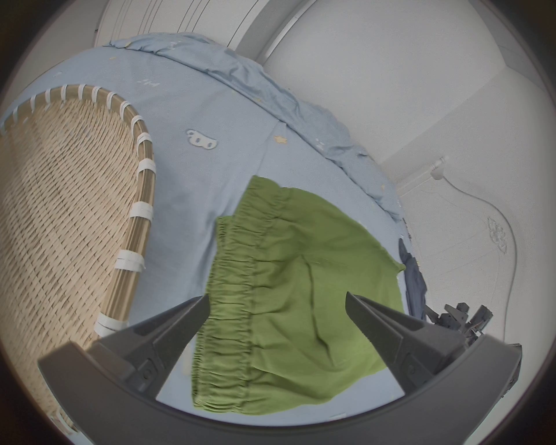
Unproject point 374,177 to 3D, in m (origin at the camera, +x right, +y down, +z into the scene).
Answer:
(0.414, -0.193, 0.562)

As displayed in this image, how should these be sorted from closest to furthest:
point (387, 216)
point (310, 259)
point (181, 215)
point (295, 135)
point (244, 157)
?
point (181, 215) → point (310, 259) → point (244, 157) → point (295, 135) → point (387, 216)

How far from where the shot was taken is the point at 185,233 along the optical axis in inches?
4.96

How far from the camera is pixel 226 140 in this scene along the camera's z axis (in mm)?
217

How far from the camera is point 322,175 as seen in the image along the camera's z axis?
36.3 cm

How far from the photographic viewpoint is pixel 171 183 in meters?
0.137

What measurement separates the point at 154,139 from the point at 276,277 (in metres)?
0.220

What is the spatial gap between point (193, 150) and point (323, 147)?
0.389m

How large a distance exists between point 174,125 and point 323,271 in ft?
0.940

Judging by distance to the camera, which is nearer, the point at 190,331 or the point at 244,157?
the point at 190,331

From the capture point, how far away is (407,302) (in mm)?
386

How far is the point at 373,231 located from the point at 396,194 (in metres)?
0.530

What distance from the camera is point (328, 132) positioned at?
0.450m

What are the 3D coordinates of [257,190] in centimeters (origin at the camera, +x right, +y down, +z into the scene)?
(-1.5, -2.4, 11.1)

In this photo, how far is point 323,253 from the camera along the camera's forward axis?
184 millimetres

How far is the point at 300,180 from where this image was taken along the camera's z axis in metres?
0.289

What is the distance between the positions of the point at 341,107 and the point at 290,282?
1554 mm

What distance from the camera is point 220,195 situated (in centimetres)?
16.7

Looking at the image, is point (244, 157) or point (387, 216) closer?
point (244, 157)

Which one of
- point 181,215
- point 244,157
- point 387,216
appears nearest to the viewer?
point 181,215

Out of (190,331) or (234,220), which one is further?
(234,220)

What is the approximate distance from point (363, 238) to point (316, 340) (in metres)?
0.153

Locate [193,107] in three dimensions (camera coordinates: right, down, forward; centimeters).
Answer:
(-15.4, -21.1, 21.0)
